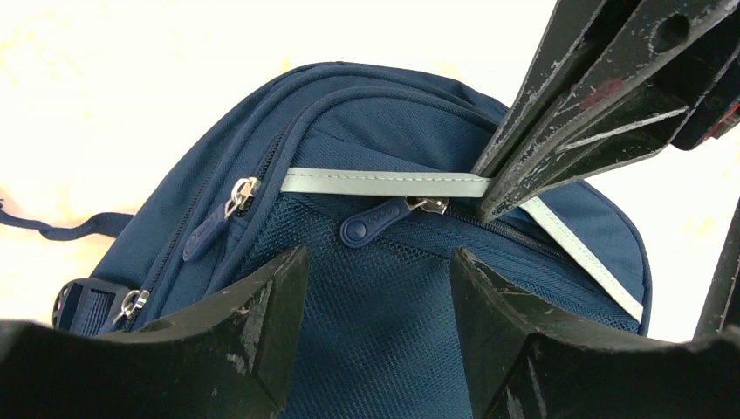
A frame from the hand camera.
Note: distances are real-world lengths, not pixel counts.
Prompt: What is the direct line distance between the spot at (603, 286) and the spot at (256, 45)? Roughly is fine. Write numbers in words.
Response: thirty-four centimetres

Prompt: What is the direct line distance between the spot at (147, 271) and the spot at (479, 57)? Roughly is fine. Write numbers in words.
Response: thirty-seven centimetres

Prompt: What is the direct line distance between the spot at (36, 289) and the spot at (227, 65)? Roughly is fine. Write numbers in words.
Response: twenty-three centimetres

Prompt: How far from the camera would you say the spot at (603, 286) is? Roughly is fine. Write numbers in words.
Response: twenty centimetres

